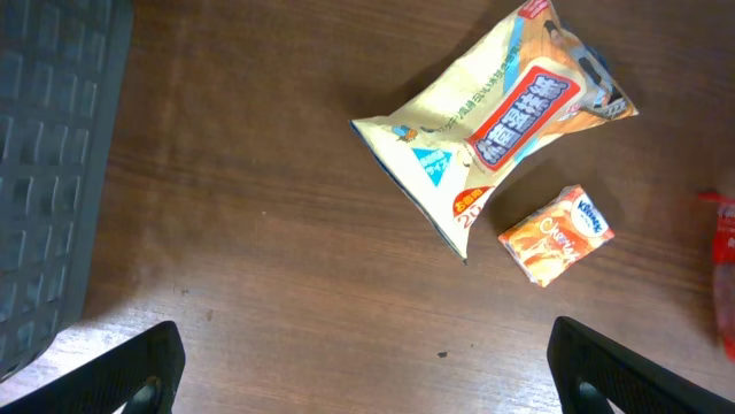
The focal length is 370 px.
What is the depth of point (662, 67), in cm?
32.0
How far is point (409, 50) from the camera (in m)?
0.33
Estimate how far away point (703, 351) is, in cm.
33.3
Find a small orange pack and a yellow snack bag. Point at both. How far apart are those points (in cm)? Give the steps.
Small orange pack: at (556, 235), depth ≈ 29.8 cm
Yellow snack bag: at (494, 116), depth ≈ 28.9 cm
Difference across the image ≈ 10.7 cm
Depth difference = 29.8 − 28.9 = 0.9 cm
Total distance = √(difference across the image² + depth difference²) = √(10.7² + 0.9²) = 10.7 cm
